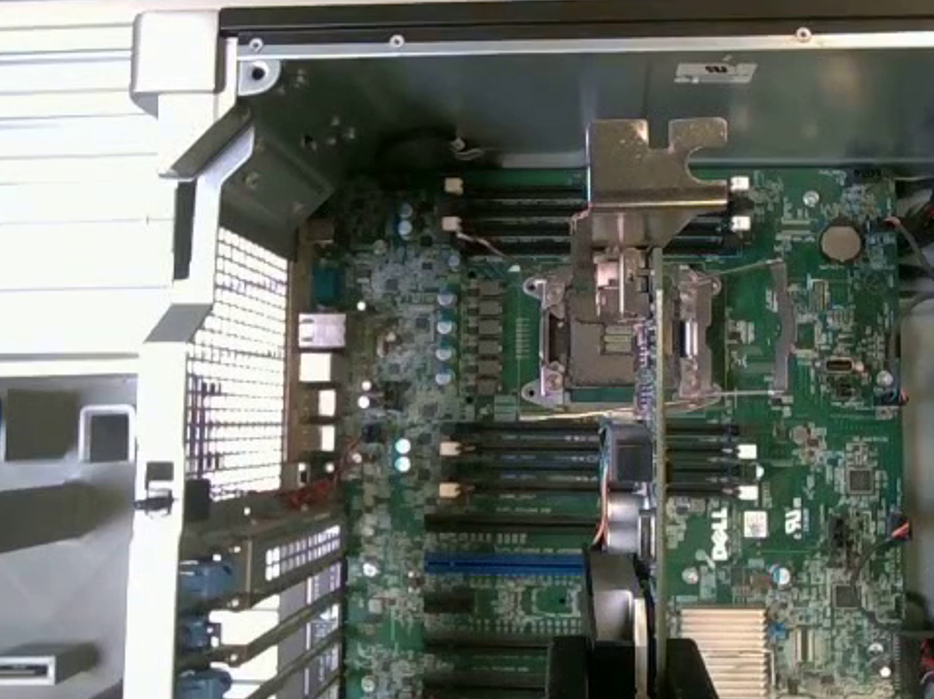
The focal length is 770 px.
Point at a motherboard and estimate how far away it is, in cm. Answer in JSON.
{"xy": [483, 397], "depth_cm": 40.3}
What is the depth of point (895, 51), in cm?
25.4
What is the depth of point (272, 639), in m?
0.315
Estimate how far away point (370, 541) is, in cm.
40.3
